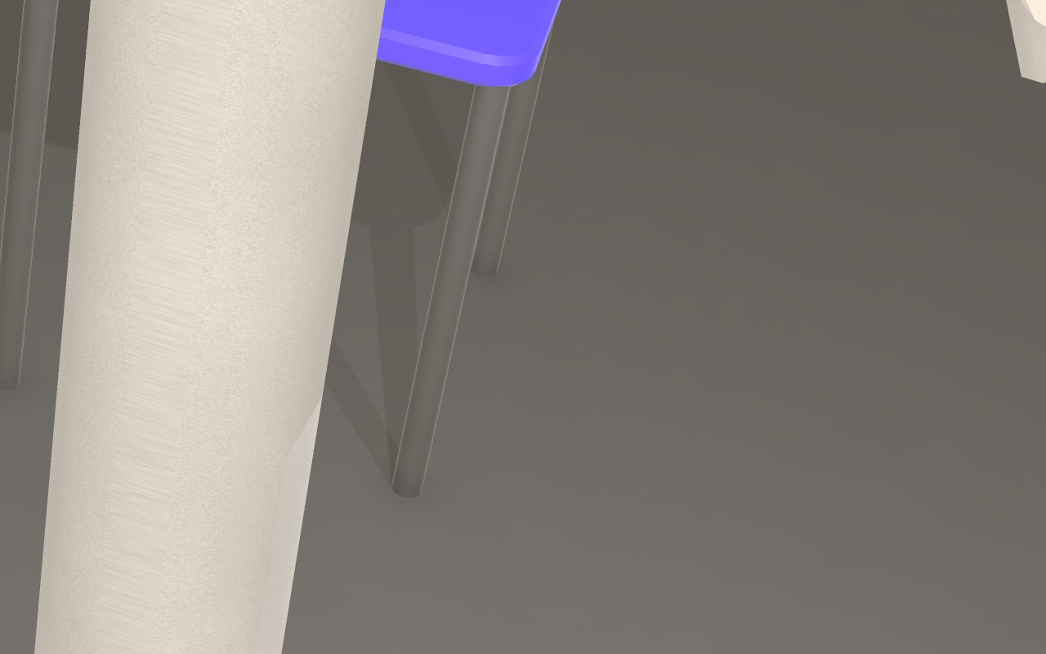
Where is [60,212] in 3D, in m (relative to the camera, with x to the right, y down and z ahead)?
(-0.463, -0.115, 2.625)

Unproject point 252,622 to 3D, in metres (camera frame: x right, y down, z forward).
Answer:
(-0.077, 0.085, 0.750)

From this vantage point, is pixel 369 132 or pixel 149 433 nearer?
pixel 149 433

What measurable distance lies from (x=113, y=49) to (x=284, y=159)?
0.050 meters

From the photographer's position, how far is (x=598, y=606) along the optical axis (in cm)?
229.1

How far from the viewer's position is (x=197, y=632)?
74.0 cm

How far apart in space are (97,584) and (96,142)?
5.45 inches

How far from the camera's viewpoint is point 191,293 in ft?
2.200

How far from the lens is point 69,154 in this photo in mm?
2714

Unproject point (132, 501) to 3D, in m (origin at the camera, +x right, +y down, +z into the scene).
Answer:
(-0.106, 0.047, 0.713)

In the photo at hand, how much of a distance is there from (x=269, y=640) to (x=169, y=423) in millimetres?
98

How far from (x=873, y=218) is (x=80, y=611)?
224.3cm

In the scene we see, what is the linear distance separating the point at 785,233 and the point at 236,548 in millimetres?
2167

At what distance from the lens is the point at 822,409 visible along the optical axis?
2.599m

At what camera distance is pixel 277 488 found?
0.723 metres

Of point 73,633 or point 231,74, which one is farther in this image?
point 73,633

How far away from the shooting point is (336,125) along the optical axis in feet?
2.154

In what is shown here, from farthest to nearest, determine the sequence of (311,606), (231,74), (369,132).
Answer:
(369,132) > (311,606) > (231,74)

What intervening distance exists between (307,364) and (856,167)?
234.8 cm

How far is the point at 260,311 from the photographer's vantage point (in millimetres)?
678

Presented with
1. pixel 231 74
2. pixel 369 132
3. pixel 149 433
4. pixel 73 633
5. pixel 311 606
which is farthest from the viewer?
pixel 369 132

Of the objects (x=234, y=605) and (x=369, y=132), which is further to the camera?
(x=369, y=132)

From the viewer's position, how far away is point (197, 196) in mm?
654
